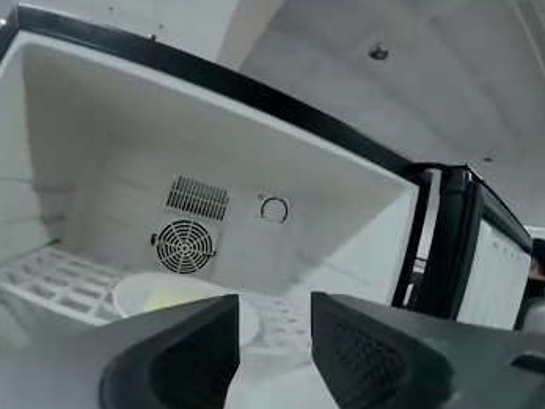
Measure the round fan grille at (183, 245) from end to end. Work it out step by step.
Physical size ≈ 8.1 cm
Endpoints: (165, 227), (204, 266)
Size in pixels = √((204 − 165)² + (266 − 227)²) = 55 px
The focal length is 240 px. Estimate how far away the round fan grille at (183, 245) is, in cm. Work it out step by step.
Depth = focal length × physical size ÷ size in pixels = 240 × 8.1 ÷ 55 = 35.3 cm
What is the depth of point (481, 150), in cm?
389.6
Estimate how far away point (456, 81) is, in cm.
268.2
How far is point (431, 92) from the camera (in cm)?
309.3
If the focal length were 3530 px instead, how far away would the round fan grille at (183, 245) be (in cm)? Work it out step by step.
Depth = focal length × physical size ÷ size in pixels = 3530 × 8.1 ÷ 55 = 519.9 cm
